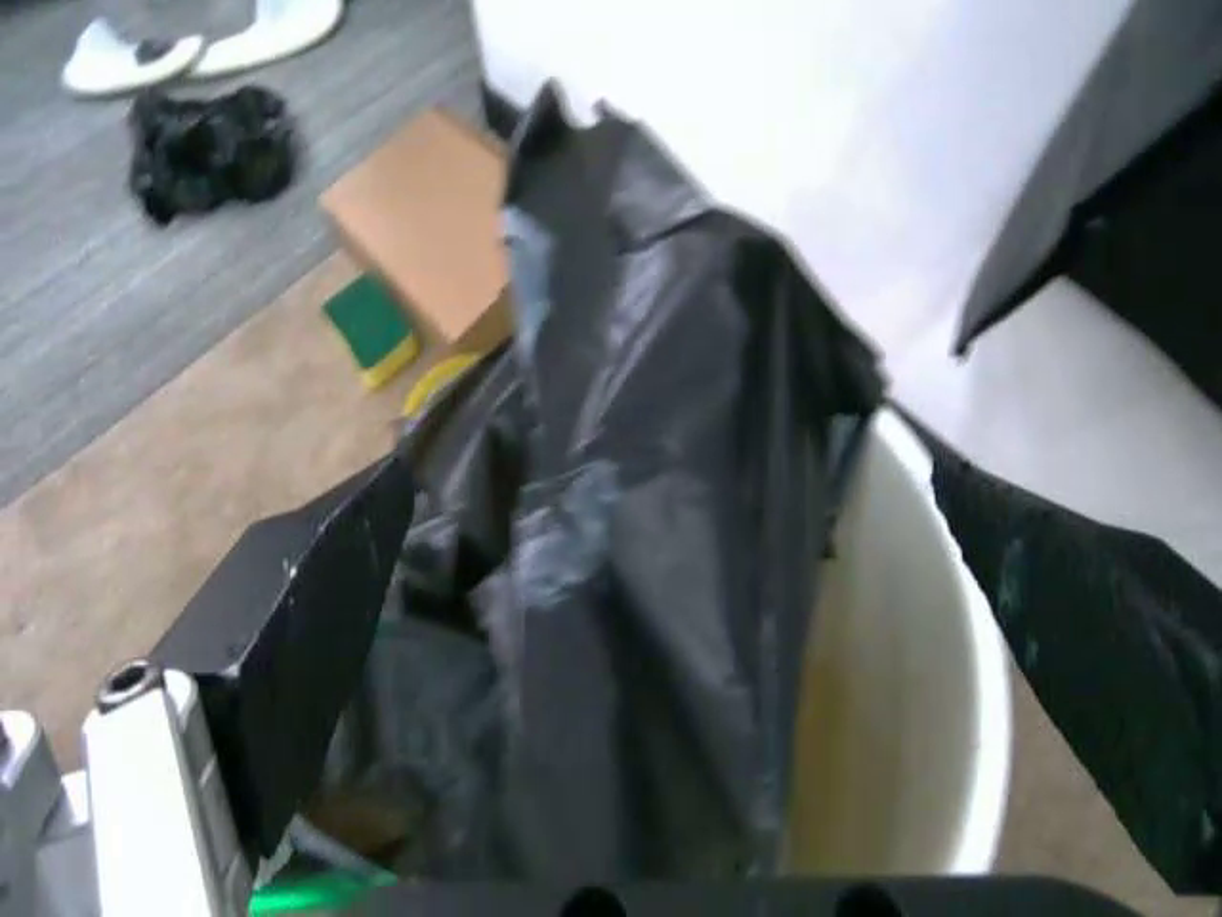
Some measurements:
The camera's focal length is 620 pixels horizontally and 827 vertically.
How much is the width of the green sponge? I need it in centimetres. Tell me briefly.
6.4 centimeters wide.
Looking at this photo, what's the depth of the green sponge? I need it in centimetres. Tell me briefly.
71.1 centimeters from the camera.
Please tell me how long the green sponge is. I need it in centimetres. Tell me briefly.
I'd guess 11.5 centimeters.
